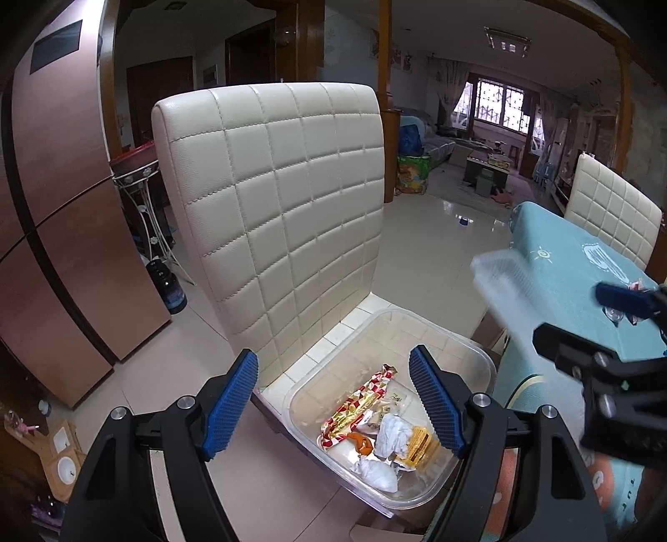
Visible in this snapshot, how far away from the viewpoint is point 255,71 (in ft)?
7.577

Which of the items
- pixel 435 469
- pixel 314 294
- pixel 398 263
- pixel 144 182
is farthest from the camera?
pixel 398 263

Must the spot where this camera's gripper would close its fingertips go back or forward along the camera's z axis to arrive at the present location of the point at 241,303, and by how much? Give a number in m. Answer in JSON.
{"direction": "forward", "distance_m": 0.186}

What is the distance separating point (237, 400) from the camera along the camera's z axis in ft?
0.290

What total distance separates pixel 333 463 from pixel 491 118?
20.183 ft

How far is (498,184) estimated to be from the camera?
249.6 cm

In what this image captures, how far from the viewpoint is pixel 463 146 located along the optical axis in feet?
11.735

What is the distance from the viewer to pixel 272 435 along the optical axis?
761mm

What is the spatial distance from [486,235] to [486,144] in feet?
12.777

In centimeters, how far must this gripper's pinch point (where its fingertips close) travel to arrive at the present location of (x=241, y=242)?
20.7

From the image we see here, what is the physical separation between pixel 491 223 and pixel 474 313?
4.313 ft

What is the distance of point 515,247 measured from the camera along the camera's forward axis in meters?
0.409

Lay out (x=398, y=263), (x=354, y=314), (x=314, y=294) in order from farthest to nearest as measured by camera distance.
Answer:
(x=398, y=263), (x=354, y=314), (x=314, y=294)

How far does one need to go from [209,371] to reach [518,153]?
6.187 meters

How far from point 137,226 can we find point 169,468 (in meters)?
1.699

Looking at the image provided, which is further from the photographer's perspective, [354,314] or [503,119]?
[503,119]

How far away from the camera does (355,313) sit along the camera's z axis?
0.624m

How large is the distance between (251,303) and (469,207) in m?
2.582

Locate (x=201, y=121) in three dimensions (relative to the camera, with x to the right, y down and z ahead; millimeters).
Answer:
(-133, -163, 194)

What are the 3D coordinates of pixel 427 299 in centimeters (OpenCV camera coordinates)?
(50.2, 8.6, 131.0)

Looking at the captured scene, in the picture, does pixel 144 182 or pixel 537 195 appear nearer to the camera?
pixel 144 182

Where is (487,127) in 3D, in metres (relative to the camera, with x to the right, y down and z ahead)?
(3.295, -3.340, 4.008)

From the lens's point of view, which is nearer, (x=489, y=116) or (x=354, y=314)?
(x=354, y=314)

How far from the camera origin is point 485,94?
139.84 inches

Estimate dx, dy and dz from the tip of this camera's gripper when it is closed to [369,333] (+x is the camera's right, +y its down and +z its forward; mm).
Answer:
(57, 46, 274)

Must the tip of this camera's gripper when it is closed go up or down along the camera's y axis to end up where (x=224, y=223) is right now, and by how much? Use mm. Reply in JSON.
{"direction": "up", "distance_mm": 101}

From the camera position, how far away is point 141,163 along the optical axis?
0.962 m
